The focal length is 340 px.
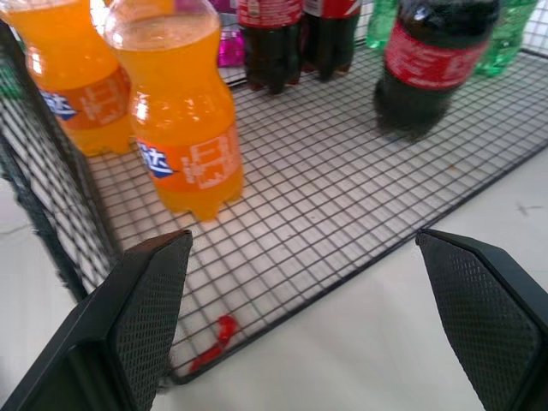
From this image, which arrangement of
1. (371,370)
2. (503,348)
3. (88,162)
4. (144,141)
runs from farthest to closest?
(88,162) > (144,141) > (371,370) > (503,348)

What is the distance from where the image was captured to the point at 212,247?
0.227 metres

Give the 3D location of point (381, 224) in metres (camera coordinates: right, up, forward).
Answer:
(0.073, -0.012, 0.229)

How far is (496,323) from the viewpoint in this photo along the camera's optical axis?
0.223 ft

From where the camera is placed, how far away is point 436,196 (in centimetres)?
24.5

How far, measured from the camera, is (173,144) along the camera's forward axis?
189 mm

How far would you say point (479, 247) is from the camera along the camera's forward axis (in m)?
0.079

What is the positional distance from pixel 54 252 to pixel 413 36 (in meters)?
0.239

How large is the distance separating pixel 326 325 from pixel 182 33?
16.6cm

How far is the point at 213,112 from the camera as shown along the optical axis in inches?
7.51

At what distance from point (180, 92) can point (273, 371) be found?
0.492 ft

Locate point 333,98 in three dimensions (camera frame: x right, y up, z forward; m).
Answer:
(0.063, 0.114, 0.351)

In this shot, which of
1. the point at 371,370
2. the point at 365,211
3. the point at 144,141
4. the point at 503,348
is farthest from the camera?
the point at 365,211

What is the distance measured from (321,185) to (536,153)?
0.180 meters

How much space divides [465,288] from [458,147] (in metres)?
0.242

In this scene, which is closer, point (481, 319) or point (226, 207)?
point (481, 319)

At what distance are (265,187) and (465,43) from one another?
0.543ft

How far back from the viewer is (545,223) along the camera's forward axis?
8.70 inches

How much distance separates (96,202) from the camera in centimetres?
25.6

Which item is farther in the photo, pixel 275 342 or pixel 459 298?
pixel 275 342

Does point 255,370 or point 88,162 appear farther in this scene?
point 88,162

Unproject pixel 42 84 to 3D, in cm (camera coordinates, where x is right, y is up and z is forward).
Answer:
(-16.2, 8.7, 23.4)

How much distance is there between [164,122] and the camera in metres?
0.182
